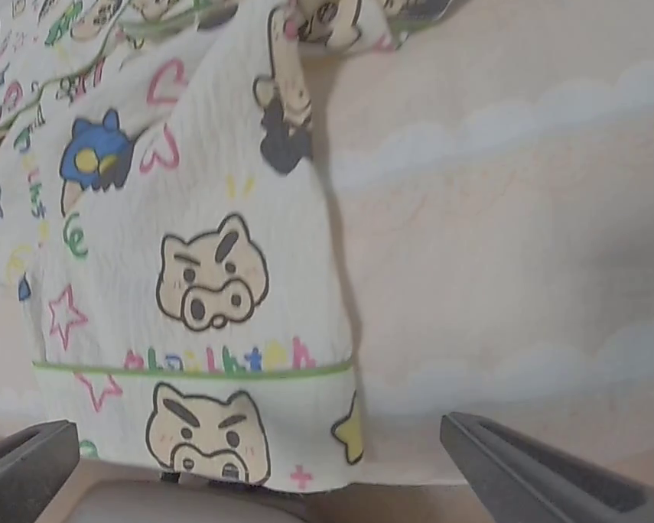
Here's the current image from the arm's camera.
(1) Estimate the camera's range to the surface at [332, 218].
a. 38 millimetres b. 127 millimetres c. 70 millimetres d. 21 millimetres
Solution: b. 127 millimetres
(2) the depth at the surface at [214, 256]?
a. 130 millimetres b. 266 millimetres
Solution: a. 130 millimetres
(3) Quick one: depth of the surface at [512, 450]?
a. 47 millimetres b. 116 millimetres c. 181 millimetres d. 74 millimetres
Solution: d. 74 millimetres
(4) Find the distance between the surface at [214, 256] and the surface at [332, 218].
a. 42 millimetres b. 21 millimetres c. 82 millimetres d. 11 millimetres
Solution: a. 42 millimetres
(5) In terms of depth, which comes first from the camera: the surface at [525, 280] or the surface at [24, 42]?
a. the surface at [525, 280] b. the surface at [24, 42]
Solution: a. the surface at [525, 280]
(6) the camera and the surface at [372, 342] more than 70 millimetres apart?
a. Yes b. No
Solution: a. Yes
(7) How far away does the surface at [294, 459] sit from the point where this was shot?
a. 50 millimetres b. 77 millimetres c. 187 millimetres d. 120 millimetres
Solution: d. 120 millimetres
